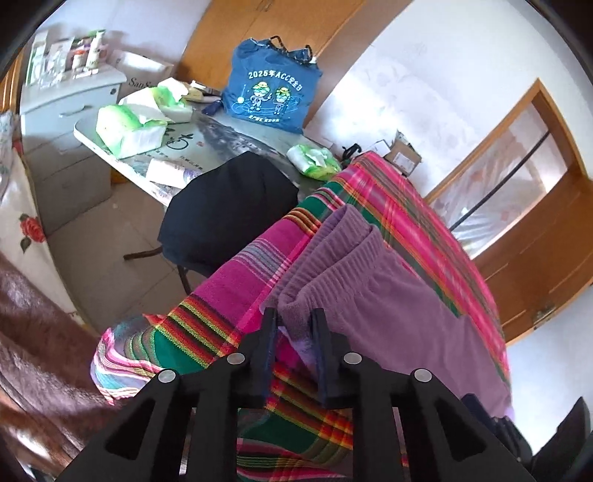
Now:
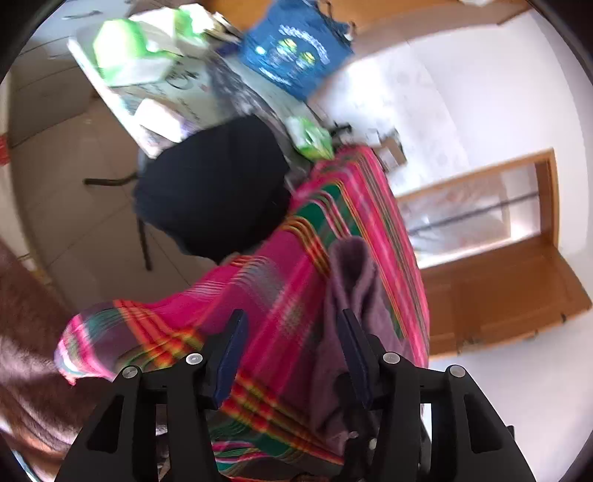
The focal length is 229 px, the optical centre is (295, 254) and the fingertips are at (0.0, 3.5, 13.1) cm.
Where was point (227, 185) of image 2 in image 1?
[237, 212]
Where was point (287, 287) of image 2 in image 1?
[291, 263]
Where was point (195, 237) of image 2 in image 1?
[219, 261]
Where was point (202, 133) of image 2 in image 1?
[204, 174]
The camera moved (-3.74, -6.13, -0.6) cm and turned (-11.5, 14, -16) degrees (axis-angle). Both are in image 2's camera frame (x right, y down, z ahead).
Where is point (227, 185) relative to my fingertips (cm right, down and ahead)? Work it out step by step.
In image 1: (237, 212)
Lens distortion: small
With the camera's turn undone = (237, 212) rotated by (11.5, -14, 16) degrees = (190, 130)
Shift in y = 130 - 185 = -55 px
Pixels from centre = 130 - 254 = -124 px
Depth = (focal length * move down - pixels from centre * move ahead) / shift = (229 * (-6.13) - (-124) * (-0.6)) / (-55) = (-1403.77 - 74.4) / (-55) = -1478.17 / (-55) = 26.9 cm
Right of the camera ≈ -8.6 cm
Down from the camera ≈ -8.7 cm
Offset = (right, down, depth) - fingertips = (-8.6, -8.7, 26.9) - (0.0, 3.5, 13.1) = (-8.6, -12.2, 13.8) cm
Would closing now pinch that exact spot? no
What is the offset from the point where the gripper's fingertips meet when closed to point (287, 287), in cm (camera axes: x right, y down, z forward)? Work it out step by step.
In image 1: (291, 263)
Lens distortion: small
With the camera's turn undone = (291, 263) rotated by (11.5, -14, 16) degrees = (238, 207)
Shift in y = 207 - 287 = -80 px
Pixels from centre = 207 - 254 = -47 px
Depth = (focal length * move down - pixels from centre * move ahead) / shift = (229 * (-6.13) - (-47) * (-0.6)) / (-80) = (-1403.77 - 28.2) / (-80) = -1431.97 / (-80) = 17.9 cm
Right of the camera = (x - centre x) * depth / focal length = (287 - 295) * 17.9 / 229 = -0.6 cm
Down from the camera = (y - centre y) * depth / focal length = (287 - 254) * 17.9 / 229 = 2.6 cm
Offset = (right, down, depth) - fingertips = (-0.6, 2.6, 17.9) - (0.0, 3.5, 13.1) = (-0.6, -0.9, 4.8) cm
Would closing now pinch that exact spot? no
